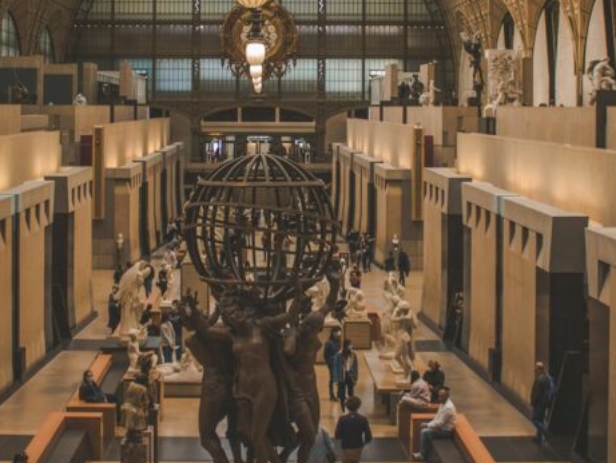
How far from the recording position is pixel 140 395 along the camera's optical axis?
14.9 meters

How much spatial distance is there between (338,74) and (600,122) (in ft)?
164

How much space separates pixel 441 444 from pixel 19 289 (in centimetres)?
901

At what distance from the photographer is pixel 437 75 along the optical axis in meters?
69.0

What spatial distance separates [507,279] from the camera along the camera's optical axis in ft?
67.9

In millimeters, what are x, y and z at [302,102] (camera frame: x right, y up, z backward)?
(-295, 7236, -69417)

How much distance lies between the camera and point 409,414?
17.7 m

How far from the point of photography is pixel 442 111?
34440 millimetres

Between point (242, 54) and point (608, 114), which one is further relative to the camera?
point (242, 54)

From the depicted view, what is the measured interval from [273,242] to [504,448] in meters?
7.28

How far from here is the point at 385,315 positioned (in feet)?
79.5

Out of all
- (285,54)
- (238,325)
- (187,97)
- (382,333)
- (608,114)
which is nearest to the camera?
(238,325)

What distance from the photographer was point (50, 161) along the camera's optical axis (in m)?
28.2

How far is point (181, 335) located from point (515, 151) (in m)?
7.21

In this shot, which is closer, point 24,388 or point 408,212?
point 24,388

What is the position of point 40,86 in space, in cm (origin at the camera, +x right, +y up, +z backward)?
(-903, 491, -4209)

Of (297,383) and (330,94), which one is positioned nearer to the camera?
(297,383)

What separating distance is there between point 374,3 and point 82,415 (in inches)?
2185

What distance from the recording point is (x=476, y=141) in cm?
2692

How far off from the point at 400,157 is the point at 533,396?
63.3 ft

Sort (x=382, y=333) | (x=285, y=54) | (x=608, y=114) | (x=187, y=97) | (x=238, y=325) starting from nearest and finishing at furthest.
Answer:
(x=238, y=325) < (x=608, y=114) < (x=382, y=333) < (x=285, y=54) < (x=187, y=97)

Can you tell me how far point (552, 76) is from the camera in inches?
2041

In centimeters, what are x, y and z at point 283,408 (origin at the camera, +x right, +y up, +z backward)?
(-20, -147, -1045)
